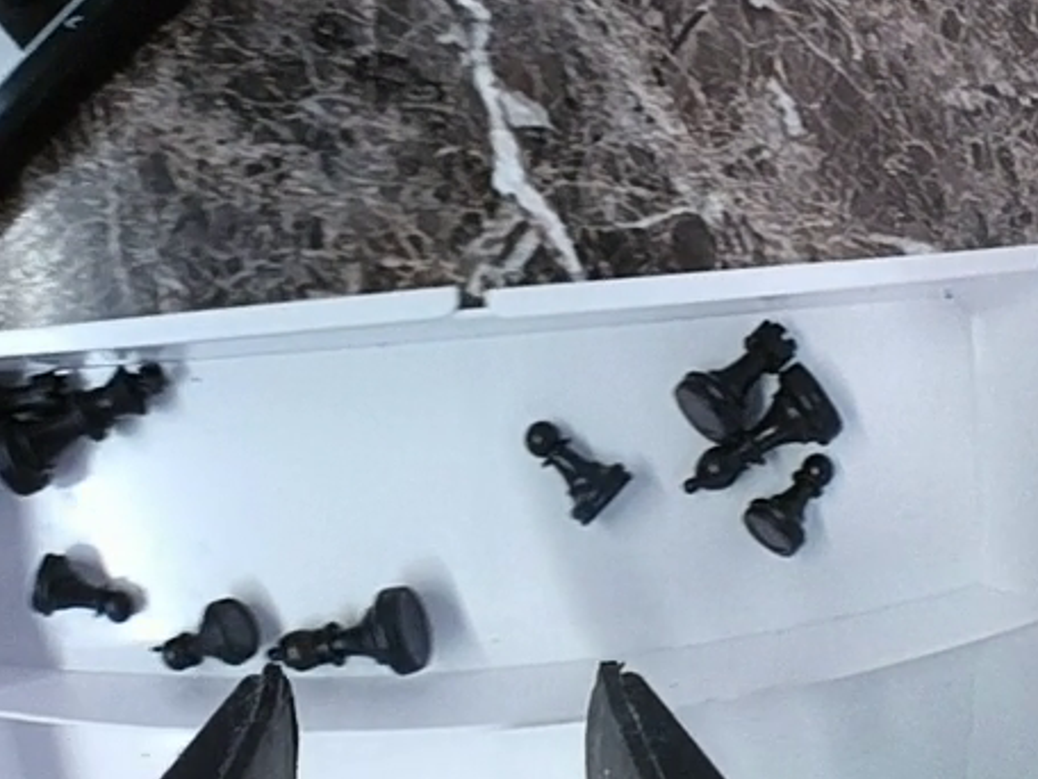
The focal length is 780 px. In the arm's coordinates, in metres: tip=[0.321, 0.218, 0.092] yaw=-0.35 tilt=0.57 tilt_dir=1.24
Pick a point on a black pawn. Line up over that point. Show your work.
Black pawn: at (397, 638)
Spot straight below the gripper: (447, 588)
Offset right in the picture ≈ -0.010 m
Offset up in the picture ≈ -0.008 m
Picture right, in the arm's axes = (cos(yaw), sin(yaw)) = (cos(-0.35), sin(-0.35)) = (0.939, -0.343)
Picture up, in the arm's axes = (-sin(yaw), cos(yaw)) = (0.343, 0.939)
Move = offset right · picture right + offset up · picture up = -0.010 · (0.939, -0.343) + (-0.008) · (0.343, 0.939) = (-0.012, -0.004) m
New position = tip + move = (0.321, 0.218) + (-0.012, -0.004) = (0.309, 0.214) m
Length of the move = √((-0.012)² + (-0.004)²) = 0.013 m
Already lined up (within 0.02 m)? 0.013 < 0.02, so yes
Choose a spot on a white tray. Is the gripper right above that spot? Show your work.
White tray: at (907, 734)
Spot straight below the gripper: (447, 588)
Offset right in the picture ≈ 0.120 m
Offset up in the picture ≈ -0.049 m
Picture right, in the arm's axes = (cos(yaw), sin(yaw)) = (cos(-0.35), sin(-0.35)) = (0.939, -0.343)
Picture up, in the arm's axes = (-sin(yaw), cos(yaw)) = (0.343, 0.939)
Move = offset right · picture right + offset up · picture up = 0.120 · (0.939, -0.343) + (-0.049) · (0.343, 0.939) = (0.096, -0.087) m
New position = tip + move = (0.321, 0.218) + (0.096, -0.087) = (0.417, 0.131) m
Length of the move = √(0.096² + (-0.087)²) = 0.130 m
Lined up (within 0.02 m)? 0.130 ≥ 0.02, so no
